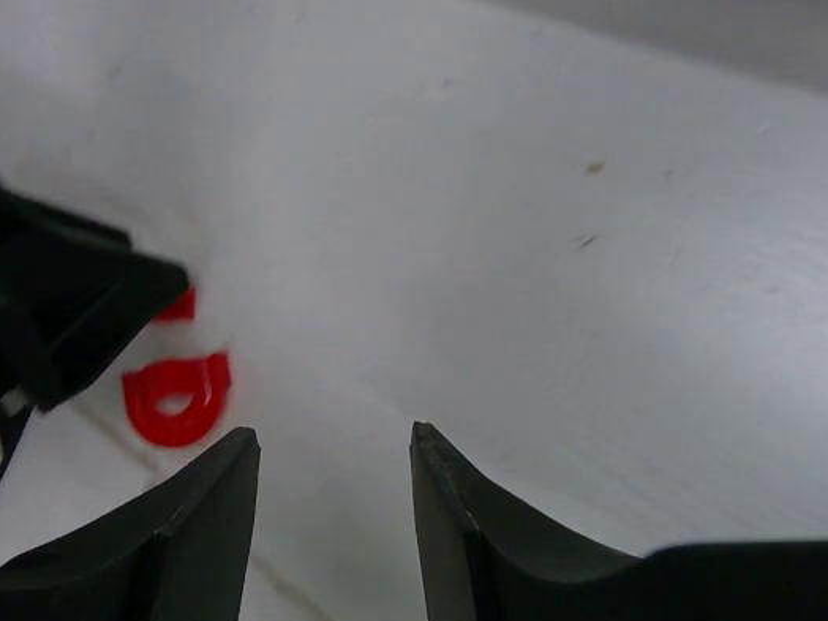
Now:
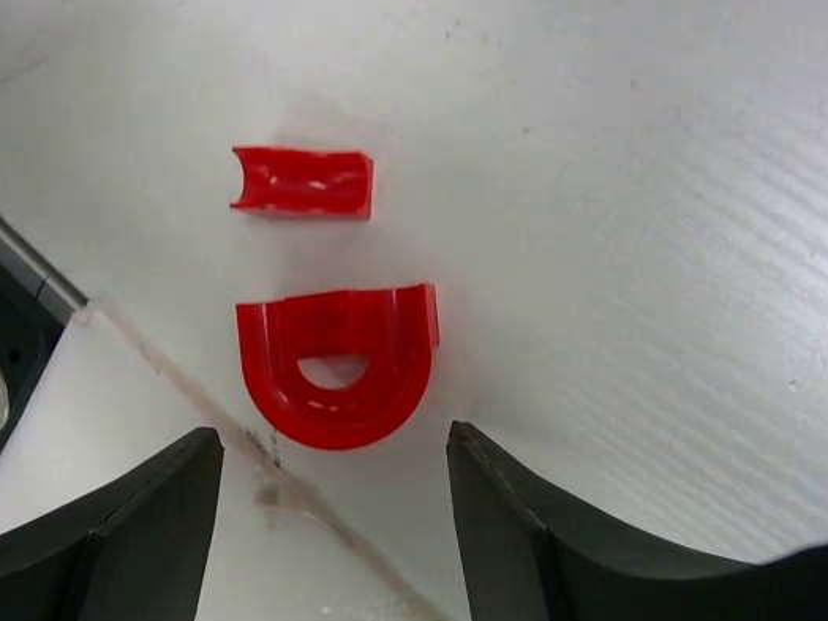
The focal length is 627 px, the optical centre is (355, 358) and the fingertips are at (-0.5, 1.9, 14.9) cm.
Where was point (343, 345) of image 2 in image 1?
[176, 388]
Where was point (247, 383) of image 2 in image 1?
[129, 416]
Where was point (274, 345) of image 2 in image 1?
[142, 393]
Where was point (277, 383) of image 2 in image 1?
[144, 414]
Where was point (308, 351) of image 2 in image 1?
[160, 394]
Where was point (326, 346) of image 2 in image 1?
[167, 390]
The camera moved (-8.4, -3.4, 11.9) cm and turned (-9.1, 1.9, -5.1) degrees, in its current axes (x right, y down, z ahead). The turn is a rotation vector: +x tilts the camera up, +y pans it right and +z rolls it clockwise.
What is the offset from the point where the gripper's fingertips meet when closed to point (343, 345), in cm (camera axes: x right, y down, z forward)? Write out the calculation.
Match in image 1: (176, 388)
Lens distortion: small
Corrected for the turn = (176, 388) rotated by (9.1, -1.9, 5.1) degrees = (154, 271)
Shift in x = 154 - 343 = -189 px
Pixels from centre = 154 - 355 = -201 px
Depth = (focal length × move right - pixels from centre × move ahead) / shift = (627 × (-8.4) - (-201) × 11.9) / (-189) = (-5266.8 - (-2391.9)) / (-189) = -2874.9 / (-189) = 15.2 cm
Right of the camera = (x - centre x) × depth / focal length = (343 - 355) × 15.2 / 627 = -0.3 cm
Down from the camera = (y - centre y) × depth / focal length = (345 - 358) × 15.2 / 627 = -0.3 cm
From the fingertips = (right, down, depth) - fingertips = (-0.3, -0.3, 15.2) - (-0.5, 1.9, 14.9) = (0.2, -2.2, 0.3) cm
Between the fingers? no
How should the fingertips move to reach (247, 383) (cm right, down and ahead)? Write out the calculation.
Match in image 1: (129, 416)
Lens distortion: small
Corrected for the turn = (129, 416) rotated by (9.1, -1.9, 5.1) degrees = (105, 295)
Shift in x = 105 - 247 = -142 px
Pixels from centre = 105 - 355 = -250 px
Depth = (focal length × move right - pixels from centre × move ahead) / shift = (627 × (-8.4) - (-250) × 11.9) / (-142) = (-5266.8 - (-2975)) / (-142) = -2291.8 / (-142) = 16.1 cm
Right of the camera = (x - centre x) × depth / focal length = (247 - 355) × 16.1 / 627 = -2.8 cm
Down from the camera = (y - centre y) × depth / focal length = (383 - 358) × 16.1 / 627 = 0.6 cm
From the fingertips = (right, down, depth) - fingertips = (-2.8, 0.6, 16.1) - (-0.5, 1.9, 14.9) = (-2.3, -1.3, 1.2) cm
Between the fingers? no
